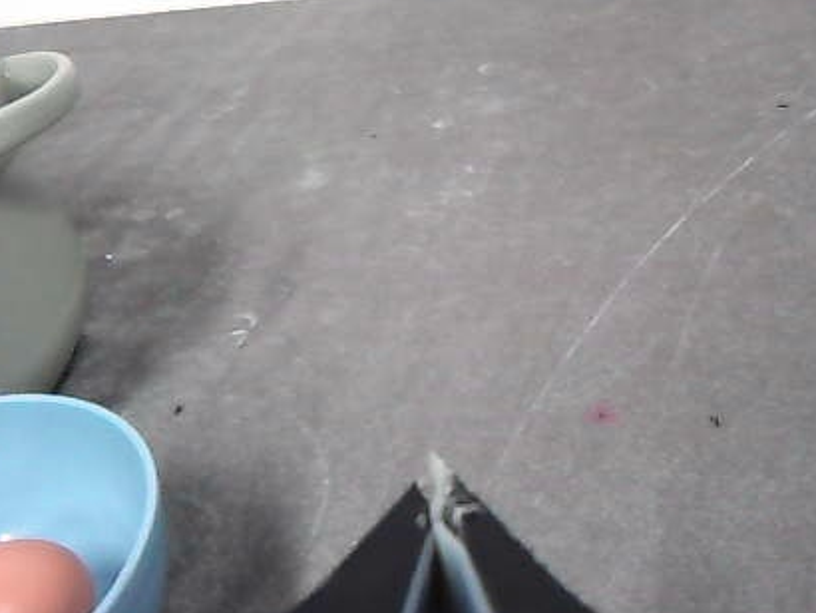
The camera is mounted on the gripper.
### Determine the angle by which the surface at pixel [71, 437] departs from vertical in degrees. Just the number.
18

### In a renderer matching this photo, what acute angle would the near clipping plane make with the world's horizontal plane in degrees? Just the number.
55

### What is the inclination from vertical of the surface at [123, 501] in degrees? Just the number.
24

